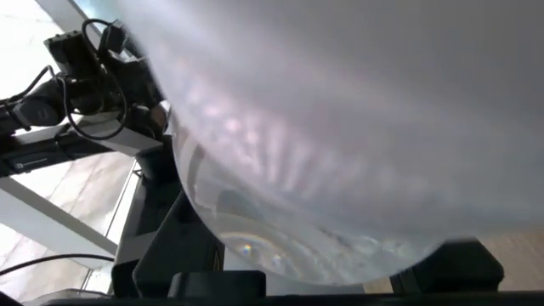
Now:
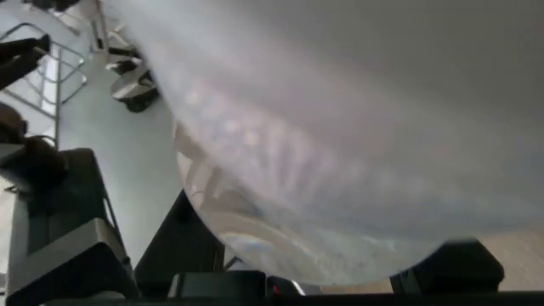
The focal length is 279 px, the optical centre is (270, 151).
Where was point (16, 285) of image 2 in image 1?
[122, 258]
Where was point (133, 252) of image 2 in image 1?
hidden
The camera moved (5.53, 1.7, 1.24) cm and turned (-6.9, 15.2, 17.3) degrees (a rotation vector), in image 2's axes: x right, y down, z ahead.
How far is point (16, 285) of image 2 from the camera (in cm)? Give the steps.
Same point in image 1: (122, 258)
Lens distortion: small
Corrected for the turn = (122, 258) rotated by (6.9, -15.2, -17.3) degrees = (64, 292)
Parallax in x = 64 - 16 = 48 px
Pixels from centre = 64 - 270 = -206 px
Depth = (focal length × move right - pixels from centre × move ahead) / parallax = (279 × 5.53 - (-206) × 1.24) / 48 = (1542.87 - (-255.44)) / 48 = 1798.31 / 48 = 37.5 cm
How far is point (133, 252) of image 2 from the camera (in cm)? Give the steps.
Same point in image 1: hidden, so can't triangulate
Estimated depth ≈ 146.7 cm
